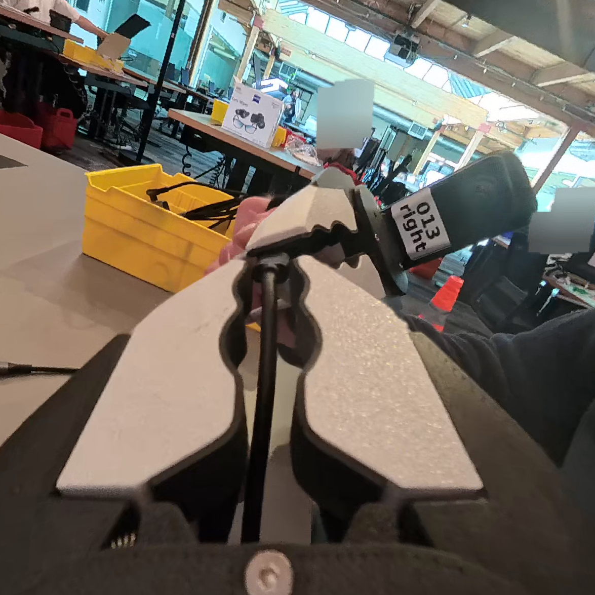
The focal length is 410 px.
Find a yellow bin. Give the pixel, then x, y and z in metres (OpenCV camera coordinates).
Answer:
(148, 235), at (-0.181, -0.074, 0.480)

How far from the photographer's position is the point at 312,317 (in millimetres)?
99

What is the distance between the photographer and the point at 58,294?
412 mm

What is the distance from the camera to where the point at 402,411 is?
7.6cm

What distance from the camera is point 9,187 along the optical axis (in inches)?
23.20

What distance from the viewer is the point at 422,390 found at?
0.265 feet

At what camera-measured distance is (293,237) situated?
15.6 cm

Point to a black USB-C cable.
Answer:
[259, 414]

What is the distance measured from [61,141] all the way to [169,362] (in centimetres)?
389.6

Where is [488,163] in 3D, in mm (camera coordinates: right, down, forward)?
(106, -75, 235)

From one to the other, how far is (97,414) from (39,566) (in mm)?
25

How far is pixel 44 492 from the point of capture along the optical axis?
0.060 meters

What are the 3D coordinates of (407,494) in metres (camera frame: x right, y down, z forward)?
(0.017, 0.030, 0.063)

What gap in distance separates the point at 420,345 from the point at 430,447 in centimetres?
2.7

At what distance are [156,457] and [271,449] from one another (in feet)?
0.999

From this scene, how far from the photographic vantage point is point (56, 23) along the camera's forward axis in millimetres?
2503
